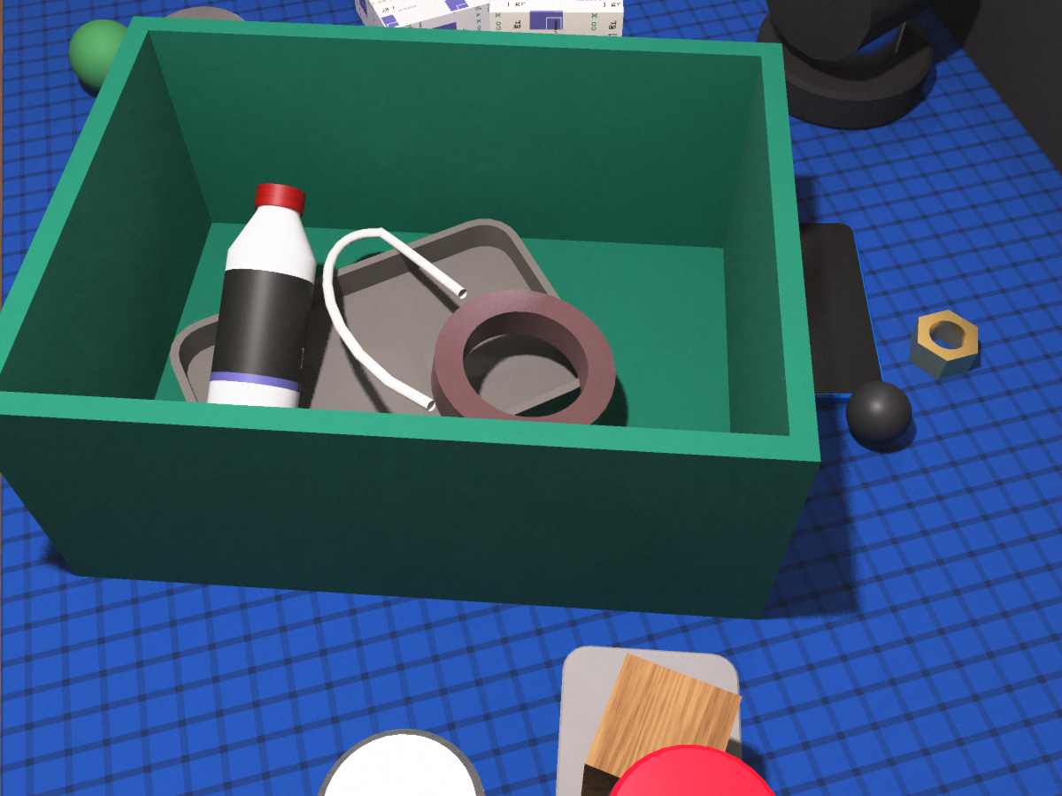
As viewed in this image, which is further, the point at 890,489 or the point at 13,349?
the point at 890,489

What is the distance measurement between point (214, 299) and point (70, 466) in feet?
0.811

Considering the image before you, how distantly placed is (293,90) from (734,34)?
41.8 centimetres

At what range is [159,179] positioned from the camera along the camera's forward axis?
2.366 ft

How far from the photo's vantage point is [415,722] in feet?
2.004

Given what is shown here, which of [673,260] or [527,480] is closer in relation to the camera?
[527,480]

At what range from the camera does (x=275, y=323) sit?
666mm

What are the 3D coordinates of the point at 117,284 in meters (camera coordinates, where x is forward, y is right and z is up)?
(0.665, -0.245, 0.067)

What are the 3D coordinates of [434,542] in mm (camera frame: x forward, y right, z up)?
(596, -51, -77)

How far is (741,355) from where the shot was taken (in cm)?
68.7

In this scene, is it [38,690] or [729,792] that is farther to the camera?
[38,690]

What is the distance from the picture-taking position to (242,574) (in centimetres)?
64.4

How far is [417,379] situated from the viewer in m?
0.727

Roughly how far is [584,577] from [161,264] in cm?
34.8

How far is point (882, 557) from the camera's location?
2.191 ft

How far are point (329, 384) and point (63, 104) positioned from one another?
0.383 meters

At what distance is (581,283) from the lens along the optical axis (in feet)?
2.592

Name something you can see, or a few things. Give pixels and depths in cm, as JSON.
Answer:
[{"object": "nut", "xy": [949, 333], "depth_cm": 75.5}]
